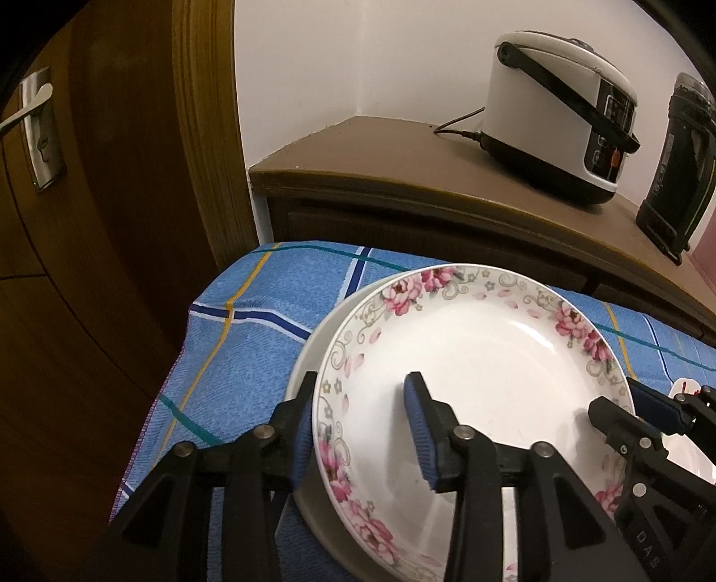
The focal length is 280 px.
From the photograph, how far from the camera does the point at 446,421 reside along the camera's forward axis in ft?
0.272

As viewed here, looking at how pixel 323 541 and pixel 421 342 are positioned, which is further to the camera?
pixel 421 342

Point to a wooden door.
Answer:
(66, 223)

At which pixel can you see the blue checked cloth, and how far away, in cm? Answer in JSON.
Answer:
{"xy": [250, 340], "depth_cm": 14.9}

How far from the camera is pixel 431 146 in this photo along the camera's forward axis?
320mm

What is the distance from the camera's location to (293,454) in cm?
7.0

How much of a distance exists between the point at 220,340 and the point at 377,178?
0.583ft

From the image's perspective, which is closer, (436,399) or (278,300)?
(436,399)

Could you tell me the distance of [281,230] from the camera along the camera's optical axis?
0.282m

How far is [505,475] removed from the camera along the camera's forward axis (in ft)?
0.202

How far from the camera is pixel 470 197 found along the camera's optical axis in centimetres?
20.6

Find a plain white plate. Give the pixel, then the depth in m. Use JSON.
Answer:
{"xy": [308, 353], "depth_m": 0.134}

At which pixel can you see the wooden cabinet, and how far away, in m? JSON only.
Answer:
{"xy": [402, 160], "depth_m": 0.256}

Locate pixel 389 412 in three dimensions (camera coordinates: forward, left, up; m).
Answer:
(0.117, -0.013, -0.047)

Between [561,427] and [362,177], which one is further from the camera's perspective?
[362,177]

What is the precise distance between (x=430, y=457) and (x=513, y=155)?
0.322 metres

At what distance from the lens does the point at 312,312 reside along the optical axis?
0.540 feet

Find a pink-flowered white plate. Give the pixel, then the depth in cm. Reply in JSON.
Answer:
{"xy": [483, 358], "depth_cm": 14.1}

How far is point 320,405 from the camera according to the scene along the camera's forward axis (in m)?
0.096

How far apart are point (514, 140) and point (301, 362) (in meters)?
0.314

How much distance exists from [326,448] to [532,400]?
0.113 m

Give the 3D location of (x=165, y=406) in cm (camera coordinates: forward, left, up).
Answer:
(14.3, 13.2, -6.6)
